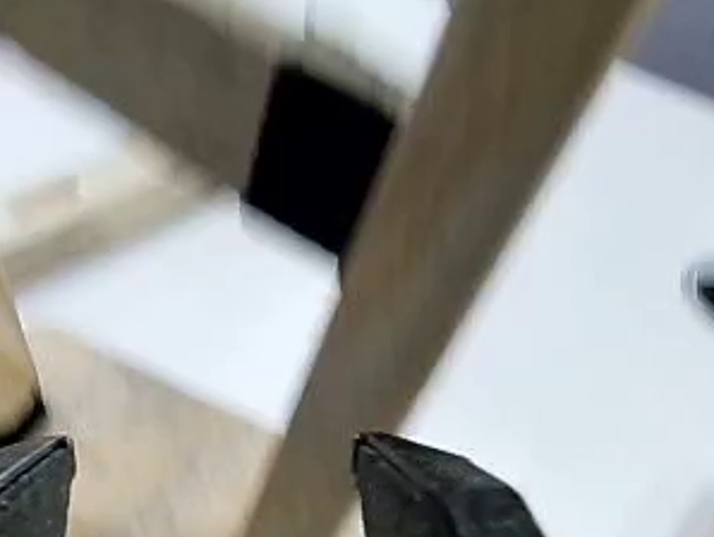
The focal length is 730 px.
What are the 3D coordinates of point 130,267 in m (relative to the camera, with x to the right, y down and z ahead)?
(-0.081, -0.002, 0.258)

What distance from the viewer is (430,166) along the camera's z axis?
9.8 centimetres

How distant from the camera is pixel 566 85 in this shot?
0.091m

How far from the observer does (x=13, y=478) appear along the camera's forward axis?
0.072 metres

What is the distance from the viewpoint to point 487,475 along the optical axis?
79mm

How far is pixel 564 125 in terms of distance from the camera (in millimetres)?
93

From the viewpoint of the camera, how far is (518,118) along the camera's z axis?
0.305 feet

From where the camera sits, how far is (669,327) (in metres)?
0.292

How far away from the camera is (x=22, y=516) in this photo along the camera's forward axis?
71 millimetres

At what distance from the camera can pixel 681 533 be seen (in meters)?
0.224

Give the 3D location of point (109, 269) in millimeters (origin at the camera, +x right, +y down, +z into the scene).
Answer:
(-88, -1, 256)

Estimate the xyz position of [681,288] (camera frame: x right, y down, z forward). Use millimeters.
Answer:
(121, 10, 308)
